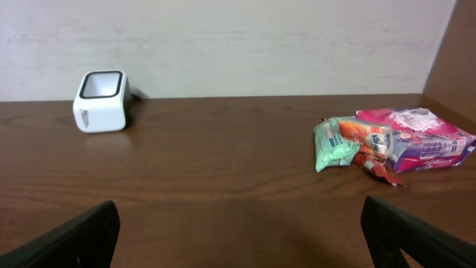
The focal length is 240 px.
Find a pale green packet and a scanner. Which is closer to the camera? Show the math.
Pale green packet: pixel (334, 141), depth ≈ 37.9 cm
Scanner: pixel (101, 100), depth ≈ 43.1 cm
Comparison: 37.9 < 43.1
Answer: pale green packet
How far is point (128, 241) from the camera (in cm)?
26.9
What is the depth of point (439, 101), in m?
0.61
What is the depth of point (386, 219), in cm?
8.0
